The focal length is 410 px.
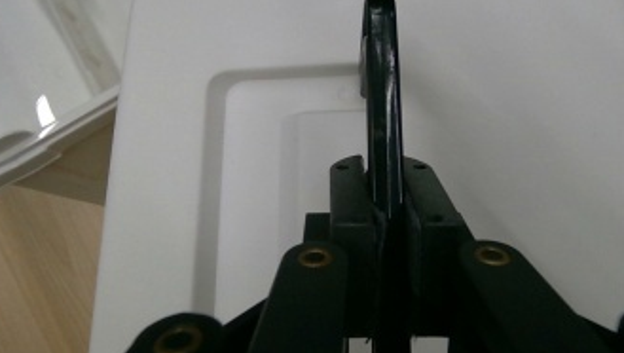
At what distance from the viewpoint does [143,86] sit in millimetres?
144

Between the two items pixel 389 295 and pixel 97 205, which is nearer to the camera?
pixel 389 295

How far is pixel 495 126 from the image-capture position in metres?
0.115

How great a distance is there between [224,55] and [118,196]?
5.6 cm

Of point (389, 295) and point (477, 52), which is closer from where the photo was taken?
point (389, 295)

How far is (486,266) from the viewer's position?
6.4 cm

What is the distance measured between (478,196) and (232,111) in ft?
0.270

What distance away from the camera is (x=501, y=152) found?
0.113m

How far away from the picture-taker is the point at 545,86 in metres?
0.114

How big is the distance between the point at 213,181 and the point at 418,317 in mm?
79

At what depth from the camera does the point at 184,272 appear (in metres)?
0.121

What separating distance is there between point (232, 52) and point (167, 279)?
2.93 inches

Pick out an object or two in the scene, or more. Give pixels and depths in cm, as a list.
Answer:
- white lid (511, 122): 11.4 cm

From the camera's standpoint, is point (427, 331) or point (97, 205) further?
point (97, 205)

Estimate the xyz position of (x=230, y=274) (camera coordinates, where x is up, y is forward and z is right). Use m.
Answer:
(-0.029, 0.125, -0.024)

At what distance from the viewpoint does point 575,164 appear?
0.107 m

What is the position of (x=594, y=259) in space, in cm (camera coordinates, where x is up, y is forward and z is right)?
(-2.1, 9.9, 7.1)

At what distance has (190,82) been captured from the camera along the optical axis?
14.0 cm
